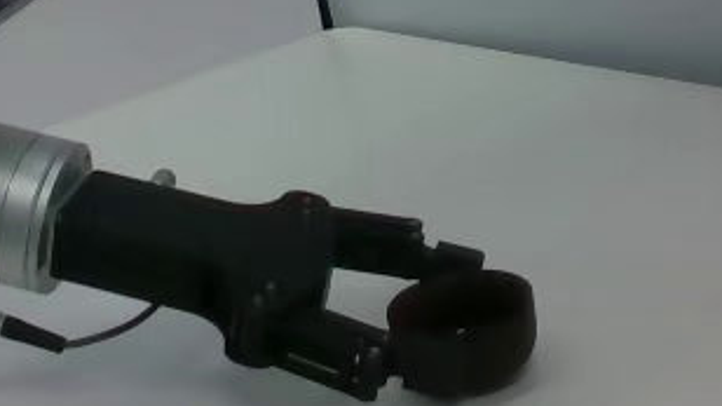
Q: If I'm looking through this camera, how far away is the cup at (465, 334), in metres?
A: about 0.471 m
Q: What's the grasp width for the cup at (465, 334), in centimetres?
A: about 5.0 cm
